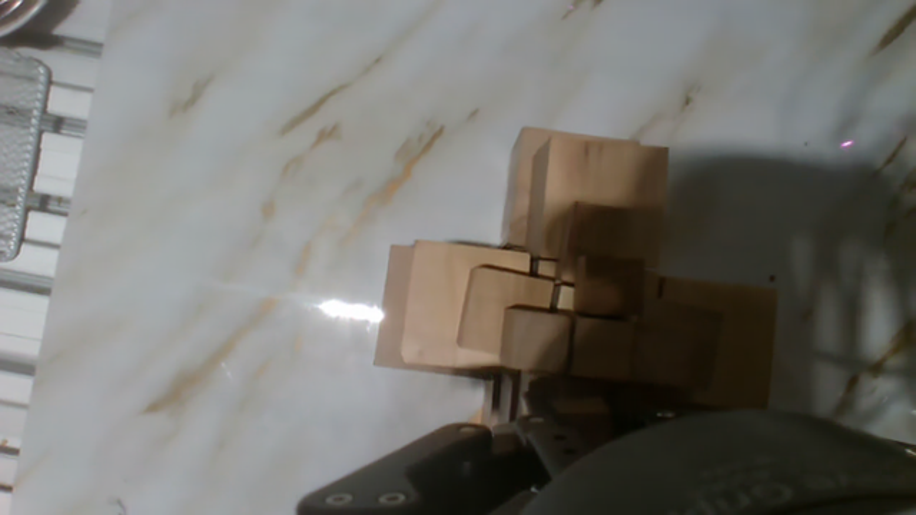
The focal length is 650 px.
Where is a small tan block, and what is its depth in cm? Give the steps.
Pixel: (536, 328)
Edges: (503, 337), (568, 344)
Span in the image = √((568 − 503)² + (344 − 337)²) = 65 px
Physical span ≈ 2.2 cm
Distance = focal length × physical span ÷ span in the image = 650 × 2.2 ÷ 65 = 22.0 cm
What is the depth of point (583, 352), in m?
0.21
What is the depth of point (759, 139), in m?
0.38
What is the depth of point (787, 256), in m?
0.38
